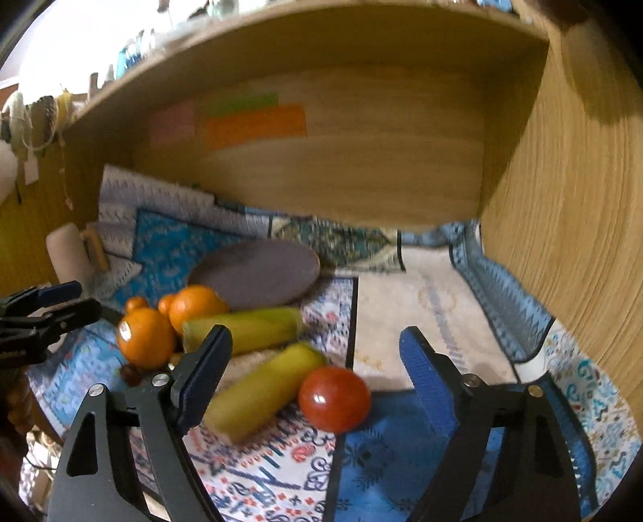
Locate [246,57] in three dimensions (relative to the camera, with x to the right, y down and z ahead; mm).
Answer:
(-109, -329, 277)

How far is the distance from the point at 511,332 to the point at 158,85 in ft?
2.256

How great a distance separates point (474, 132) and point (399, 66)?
0.538 feet

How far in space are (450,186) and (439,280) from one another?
0.170 meters

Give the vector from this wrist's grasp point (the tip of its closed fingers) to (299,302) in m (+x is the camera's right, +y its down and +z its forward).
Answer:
(-0.021, 0.008, 0.171)

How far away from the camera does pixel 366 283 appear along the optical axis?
33.0 centimetres

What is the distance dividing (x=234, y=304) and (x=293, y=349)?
0.418 ft

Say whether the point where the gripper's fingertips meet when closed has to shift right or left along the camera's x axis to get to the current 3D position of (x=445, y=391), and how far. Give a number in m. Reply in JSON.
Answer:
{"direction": "right", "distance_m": 0.041}

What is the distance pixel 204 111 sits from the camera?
387 millimetres

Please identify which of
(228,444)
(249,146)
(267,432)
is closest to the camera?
(228,444)

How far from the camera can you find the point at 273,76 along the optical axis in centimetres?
33.5

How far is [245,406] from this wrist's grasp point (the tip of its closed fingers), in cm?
7.7

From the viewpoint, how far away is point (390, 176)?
387 millimetres

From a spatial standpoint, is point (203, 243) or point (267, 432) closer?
point (267, 432)

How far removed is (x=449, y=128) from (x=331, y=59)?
22.1 cm

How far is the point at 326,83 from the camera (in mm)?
329

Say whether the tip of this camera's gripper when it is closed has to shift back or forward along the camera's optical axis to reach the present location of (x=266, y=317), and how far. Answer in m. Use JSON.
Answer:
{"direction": "forward", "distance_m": 0.090}

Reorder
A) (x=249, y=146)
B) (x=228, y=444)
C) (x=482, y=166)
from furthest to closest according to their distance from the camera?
1. (x=249, y=146)
2. (x=482, y=166)
3. (x=228, y=444)

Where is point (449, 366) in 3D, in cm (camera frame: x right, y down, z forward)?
(4.9, 3.7, 7.6)

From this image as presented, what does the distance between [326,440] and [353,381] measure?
49mm

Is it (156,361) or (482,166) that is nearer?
(156,361)

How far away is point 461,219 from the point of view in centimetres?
38.4

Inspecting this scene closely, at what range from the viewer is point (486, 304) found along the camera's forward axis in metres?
0.268

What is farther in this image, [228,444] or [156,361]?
[156,361]

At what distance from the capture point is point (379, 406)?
0.160m

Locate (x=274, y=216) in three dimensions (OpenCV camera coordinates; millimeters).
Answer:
(-76, -92, 450)

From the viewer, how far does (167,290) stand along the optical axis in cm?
33.5
